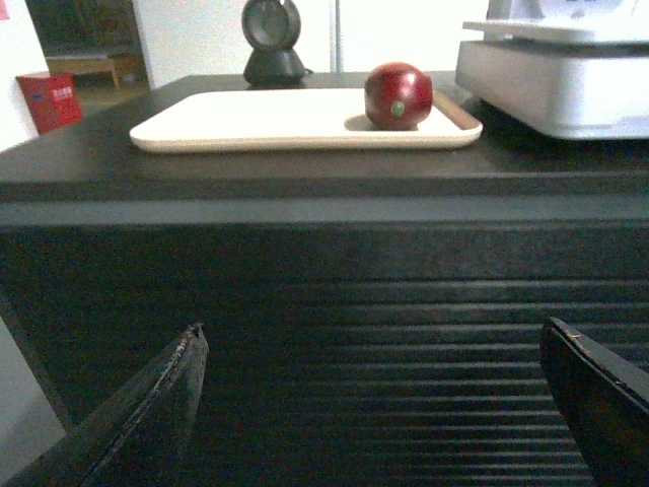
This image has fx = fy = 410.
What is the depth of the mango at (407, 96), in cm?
36.2
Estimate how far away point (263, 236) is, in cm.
30.3
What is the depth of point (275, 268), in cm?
31.3
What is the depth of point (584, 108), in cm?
28.3
